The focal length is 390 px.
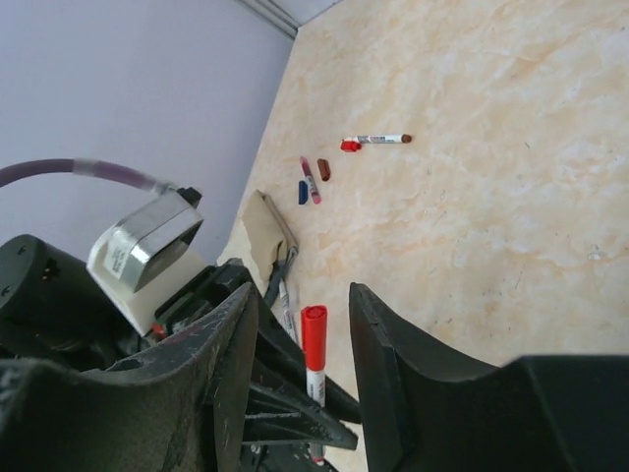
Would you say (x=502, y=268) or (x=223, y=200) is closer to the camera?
(x=502, y=268)

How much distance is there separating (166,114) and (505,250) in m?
0.687

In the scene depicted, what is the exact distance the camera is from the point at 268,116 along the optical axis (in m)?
0.891

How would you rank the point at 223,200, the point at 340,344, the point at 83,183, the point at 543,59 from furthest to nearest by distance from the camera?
the point at 223,200 → the point at 83,183 → the point at 340,344 → the point at 543,59

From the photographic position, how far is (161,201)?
193 millimetres

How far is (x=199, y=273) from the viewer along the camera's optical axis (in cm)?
23.6

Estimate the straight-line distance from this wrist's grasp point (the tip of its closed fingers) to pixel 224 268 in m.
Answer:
0.103

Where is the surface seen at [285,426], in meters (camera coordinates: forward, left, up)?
(0.229, 0.017, -0.112)

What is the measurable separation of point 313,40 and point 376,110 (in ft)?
1.104

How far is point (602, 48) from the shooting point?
31.9 centimetres

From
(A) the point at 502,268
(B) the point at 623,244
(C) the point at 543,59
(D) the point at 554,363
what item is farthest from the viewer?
(C) the point at 543,59

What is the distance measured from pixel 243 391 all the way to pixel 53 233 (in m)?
0.719

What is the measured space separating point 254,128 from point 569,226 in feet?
2.329

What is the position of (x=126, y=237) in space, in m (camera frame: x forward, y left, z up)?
(0.177, 0.087, 0.001)

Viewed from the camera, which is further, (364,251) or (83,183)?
(83,183)

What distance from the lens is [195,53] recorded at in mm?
789

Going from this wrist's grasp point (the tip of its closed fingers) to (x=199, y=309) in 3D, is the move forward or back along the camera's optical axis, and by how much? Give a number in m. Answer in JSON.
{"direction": "forward", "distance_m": 0.061}

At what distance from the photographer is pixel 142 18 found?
2.392 feet

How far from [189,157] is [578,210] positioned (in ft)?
2.305

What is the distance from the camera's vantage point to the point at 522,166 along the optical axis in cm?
34.4

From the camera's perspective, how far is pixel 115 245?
0.181 m

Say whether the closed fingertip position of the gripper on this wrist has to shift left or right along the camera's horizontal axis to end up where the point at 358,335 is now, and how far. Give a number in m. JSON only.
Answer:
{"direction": "right", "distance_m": 0.017}

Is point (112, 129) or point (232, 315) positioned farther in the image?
point (112, 129)

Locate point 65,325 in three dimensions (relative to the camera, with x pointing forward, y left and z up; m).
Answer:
(0.228, 0.149, -0.052)

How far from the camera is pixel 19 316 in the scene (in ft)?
0.687

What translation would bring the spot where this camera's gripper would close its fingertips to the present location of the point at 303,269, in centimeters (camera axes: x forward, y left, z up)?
(41.3, 1.3, -2.4)

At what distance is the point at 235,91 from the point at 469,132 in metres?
0.595
